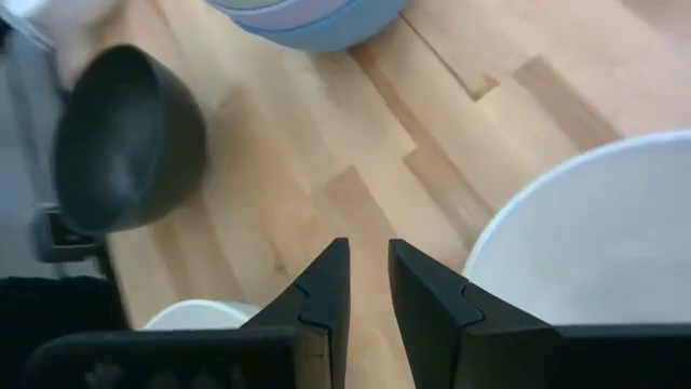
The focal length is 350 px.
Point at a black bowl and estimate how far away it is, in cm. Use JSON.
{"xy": [131, 139], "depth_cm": 32.6}
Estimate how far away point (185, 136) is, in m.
0.253
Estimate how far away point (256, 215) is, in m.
0.282
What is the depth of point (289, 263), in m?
0.263
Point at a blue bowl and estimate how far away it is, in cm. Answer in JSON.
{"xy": [363, 16], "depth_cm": 19.6}
